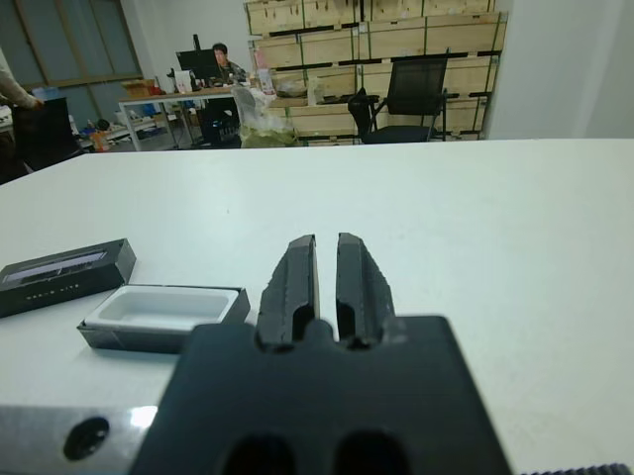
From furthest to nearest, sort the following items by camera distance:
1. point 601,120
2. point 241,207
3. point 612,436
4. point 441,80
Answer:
point 441,80 > point 601,120 > point 241,207 > point 612,436

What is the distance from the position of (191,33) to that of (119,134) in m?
1.593

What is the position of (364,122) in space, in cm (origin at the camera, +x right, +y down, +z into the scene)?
(26.5, -95.1, 211.7)

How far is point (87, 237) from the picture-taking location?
0.368 metres

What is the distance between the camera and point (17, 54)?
304.0 cm

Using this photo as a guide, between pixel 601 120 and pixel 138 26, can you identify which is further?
pixel 138 26

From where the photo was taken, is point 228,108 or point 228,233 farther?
point 228,108

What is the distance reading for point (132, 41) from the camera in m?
4.061

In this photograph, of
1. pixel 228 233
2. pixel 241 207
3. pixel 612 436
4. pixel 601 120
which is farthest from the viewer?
pixel 601 120

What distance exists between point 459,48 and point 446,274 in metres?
2.516

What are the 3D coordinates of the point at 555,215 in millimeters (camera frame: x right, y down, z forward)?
(245, -42, 314)

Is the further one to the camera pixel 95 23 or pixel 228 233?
pixel 95 23

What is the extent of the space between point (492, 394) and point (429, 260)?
12.9 centimetres

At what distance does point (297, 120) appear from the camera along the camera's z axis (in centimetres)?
230.4

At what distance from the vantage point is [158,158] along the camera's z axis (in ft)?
2.233

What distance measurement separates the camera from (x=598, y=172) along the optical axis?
398mm

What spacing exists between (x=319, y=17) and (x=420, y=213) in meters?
2.613

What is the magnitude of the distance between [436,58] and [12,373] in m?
2.379

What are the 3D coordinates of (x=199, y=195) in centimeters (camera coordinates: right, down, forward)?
(-20.1, -9.2, 46.3)

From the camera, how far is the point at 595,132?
1454 mm

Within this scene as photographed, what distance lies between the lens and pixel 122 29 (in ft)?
13.202

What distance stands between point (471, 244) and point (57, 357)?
349 millimetres

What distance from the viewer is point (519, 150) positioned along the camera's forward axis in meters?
0.507
